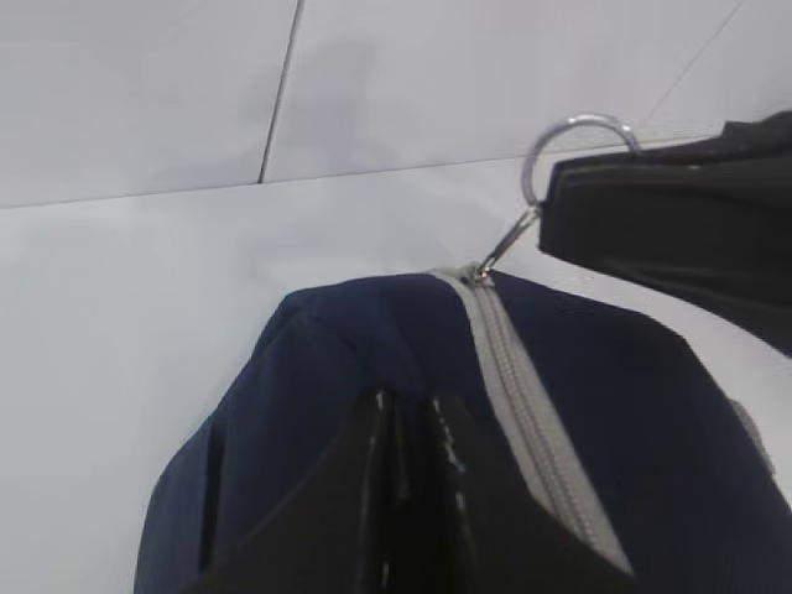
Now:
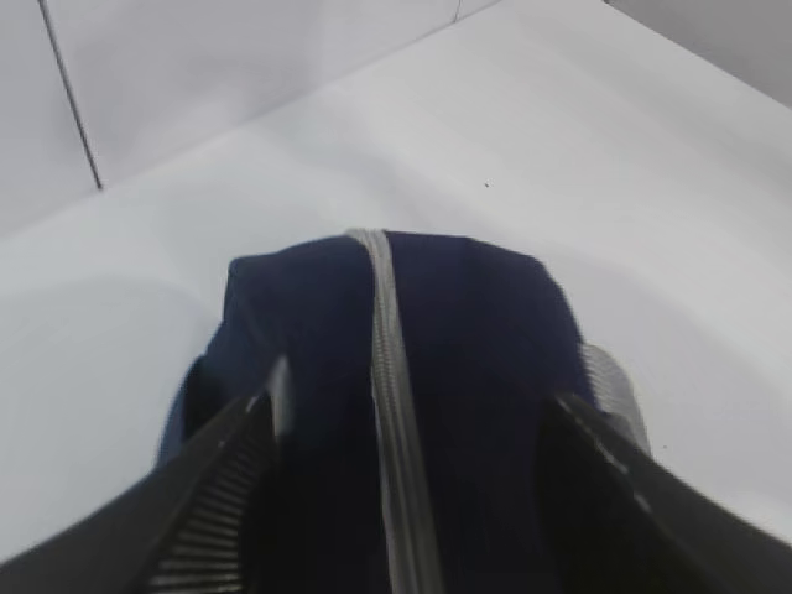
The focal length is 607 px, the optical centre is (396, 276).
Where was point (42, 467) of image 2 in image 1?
[115, 427]
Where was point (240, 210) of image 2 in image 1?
[376, 243]
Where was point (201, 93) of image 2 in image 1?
[382, 122]
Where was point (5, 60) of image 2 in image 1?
[240, 31]
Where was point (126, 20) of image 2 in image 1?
[356, 34]
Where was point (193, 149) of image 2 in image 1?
[350, 170]
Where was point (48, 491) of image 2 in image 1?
[112, 455]
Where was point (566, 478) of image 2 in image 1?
on the gripper
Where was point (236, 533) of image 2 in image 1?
on the gripper
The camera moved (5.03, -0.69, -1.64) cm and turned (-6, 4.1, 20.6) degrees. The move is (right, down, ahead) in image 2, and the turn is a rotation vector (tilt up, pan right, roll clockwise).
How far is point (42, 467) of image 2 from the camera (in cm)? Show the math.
Match in image 1: (115, 427)
Lens distortion: small
With the camera's turn undone = (115, 427) rotated by (6, -4.1, -20.6) degrees = (132, 462)
Parallax in x = 132 - 42 = 90 px
Pixels from centre = 132 - 396 = -264 px
Depth = (focal length * move right - pixels from centre * move ahead) / parallax = (607 * 5.03 - (-264) * (-1.64)) / 90 = (3053.21 - 432.96) / 90 = 2620.25 / 90 = 29.1 cm
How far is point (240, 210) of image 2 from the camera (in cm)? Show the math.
Match in image 1: (376, 243)
Lens distortion: small
With the camera's turn undone = (376, 243) rotated by (6, -4.1, -20.6) degrees = (311, 197)
Parallax in x = 311 - 240 = 71 px
Pixels from centre = 311 - 396 = -85 px
Depth = (focal length * move right - pixels from centre * move ahead) / parallax = (607 * 5.03 - (-85) * (-1.64)) / 71 = (3053.21 - 139.4) / 71 = 2913.81 / 71 = 41.0 cm
